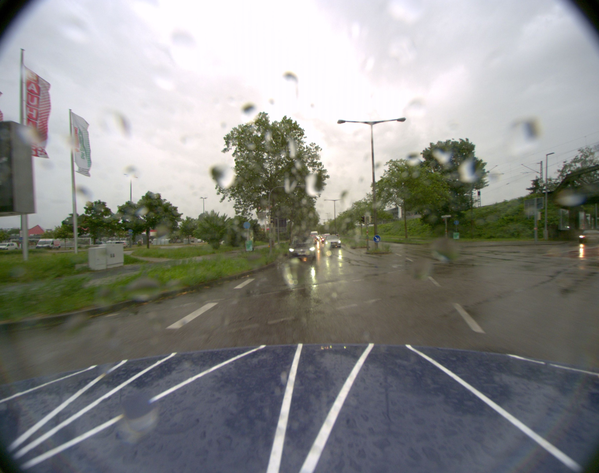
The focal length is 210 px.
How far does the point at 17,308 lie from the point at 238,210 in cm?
1665

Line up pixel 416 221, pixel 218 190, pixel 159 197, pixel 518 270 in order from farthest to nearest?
1. pixel 416 221
2. pixel 159 197
3. pixel 218 190
4. pixel 518 270

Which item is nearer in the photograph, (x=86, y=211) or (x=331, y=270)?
(x=331, y=270)

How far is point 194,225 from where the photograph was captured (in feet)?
179

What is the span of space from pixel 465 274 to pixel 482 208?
143 feet

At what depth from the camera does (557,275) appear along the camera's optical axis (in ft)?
24.7

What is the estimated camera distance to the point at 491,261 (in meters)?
11.2

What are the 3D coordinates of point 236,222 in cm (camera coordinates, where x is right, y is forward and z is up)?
(-976, 3214, 247)

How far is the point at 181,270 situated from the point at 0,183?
5.75 meters

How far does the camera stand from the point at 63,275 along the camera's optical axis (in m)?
9.21

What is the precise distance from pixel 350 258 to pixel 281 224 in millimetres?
12711

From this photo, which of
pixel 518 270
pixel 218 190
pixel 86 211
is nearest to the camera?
pixel 518 270

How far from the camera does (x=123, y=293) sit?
17.8ft

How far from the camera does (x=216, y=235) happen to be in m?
24.7

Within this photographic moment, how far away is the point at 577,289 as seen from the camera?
582cm

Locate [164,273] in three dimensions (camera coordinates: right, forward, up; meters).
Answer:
(-5.24, 8.08, -1.34)

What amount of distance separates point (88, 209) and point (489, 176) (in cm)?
6572

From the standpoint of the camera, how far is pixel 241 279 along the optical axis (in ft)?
28.4

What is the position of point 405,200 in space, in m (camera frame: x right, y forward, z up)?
(15.95, 31.98, 5.89)

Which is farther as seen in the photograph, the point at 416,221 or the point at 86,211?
the point at 416,221

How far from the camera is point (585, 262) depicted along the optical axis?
999 centimetres

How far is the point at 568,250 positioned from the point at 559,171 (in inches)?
2422
